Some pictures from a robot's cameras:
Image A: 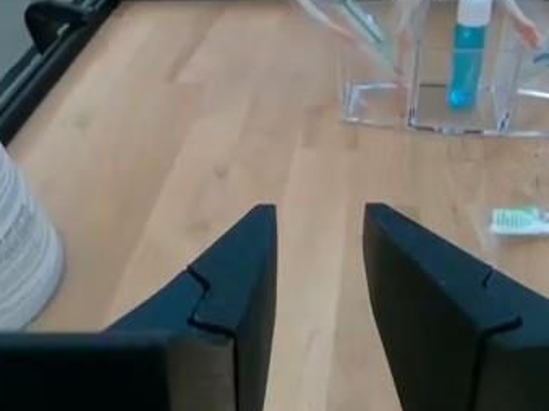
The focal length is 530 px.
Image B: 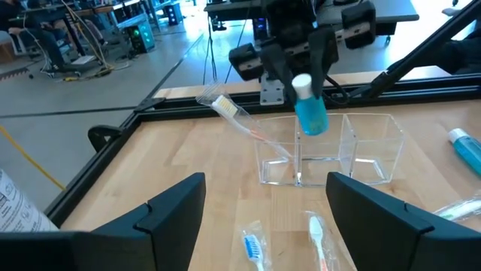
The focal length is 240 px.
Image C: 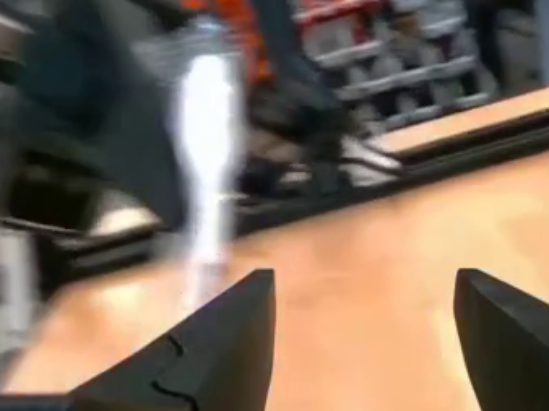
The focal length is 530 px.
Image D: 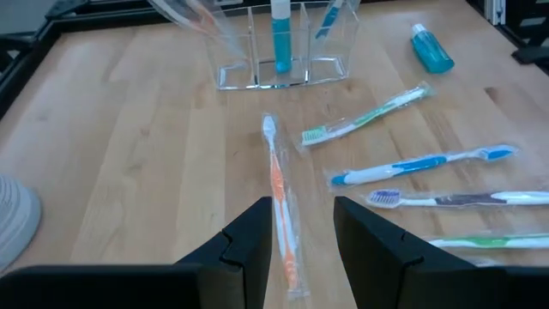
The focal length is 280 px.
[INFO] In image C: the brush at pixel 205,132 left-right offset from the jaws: 4.1 centimeters left
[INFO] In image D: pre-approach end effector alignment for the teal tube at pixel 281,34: 0.6 centimeters left / 8.1 centimeters up
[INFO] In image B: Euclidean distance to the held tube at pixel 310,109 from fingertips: 19.6 centimeters
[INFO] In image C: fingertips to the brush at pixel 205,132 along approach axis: 4.8 centimeters
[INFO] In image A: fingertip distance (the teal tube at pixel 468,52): 31.9 centimeters
